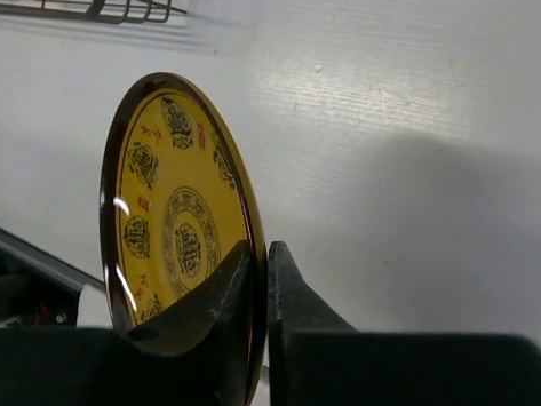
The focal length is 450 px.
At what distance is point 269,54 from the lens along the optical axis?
39.3 cm

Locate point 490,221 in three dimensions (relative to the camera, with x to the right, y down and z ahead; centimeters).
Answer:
(15.7, 1.3, 31.6)

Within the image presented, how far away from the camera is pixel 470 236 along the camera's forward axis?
32.4 centimetres

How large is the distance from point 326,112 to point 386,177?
0.242 ft

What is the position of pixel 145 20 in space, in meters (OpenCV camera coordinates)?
(-0.127, -0.186, 0.453)

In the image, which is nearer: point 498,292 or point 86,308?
point 498,292

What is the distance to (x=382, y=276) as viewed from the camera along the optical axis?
1.187ft

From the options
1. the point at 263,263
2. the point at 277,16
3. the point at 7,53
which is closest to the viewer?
the point at 263,263

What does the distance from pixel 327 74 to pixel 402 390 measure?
358 mm

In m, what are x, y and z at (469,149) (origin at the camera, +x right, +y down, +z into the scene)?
(0.143, -0.039, 0.318)

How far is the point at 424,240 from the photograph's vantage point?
1.119 feet

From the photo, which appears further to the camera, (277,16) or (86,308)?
(86,308)

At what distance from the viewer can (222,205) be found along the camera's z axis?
0.17 meters

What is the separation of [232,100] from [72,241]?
294mm

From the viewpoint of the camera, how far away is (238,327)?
94mm

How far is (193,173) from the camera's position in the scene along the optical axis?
19.0cm

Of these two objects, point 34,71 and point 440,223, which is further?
point 34,71

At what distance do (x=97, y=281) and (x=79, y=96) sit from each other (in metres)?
0.22

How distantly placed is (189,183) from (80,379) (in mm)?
165

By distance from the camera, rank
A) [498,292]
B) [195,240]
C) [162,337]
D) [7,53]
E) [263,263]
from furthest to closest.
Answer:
[7,53] → [498,292] → [195,240] → [263,263] → [162,337]

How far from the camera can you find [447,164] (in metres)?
0.33

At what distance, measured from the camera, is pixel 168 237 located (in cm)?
21.4

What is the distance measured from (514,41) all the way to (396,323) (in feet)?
0.74
